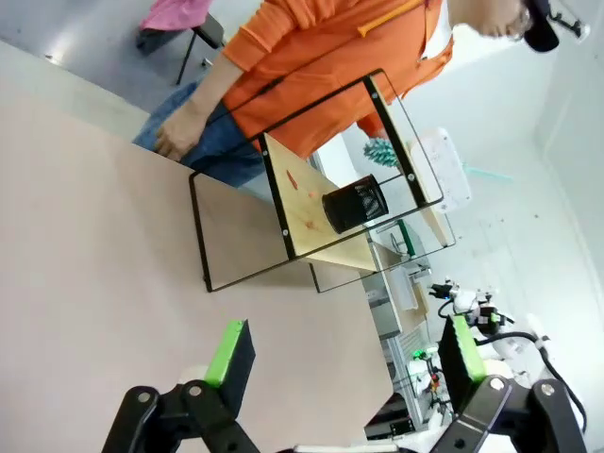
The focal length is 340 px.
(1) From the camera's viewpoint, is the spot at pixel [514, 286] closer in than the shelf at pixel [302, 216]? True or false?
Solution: False.
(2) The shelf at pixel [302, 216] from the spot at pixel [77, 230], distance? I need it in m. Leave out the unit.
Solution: 0.31
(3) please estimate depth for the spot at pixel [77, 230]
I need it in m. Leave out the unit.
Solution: 0.34
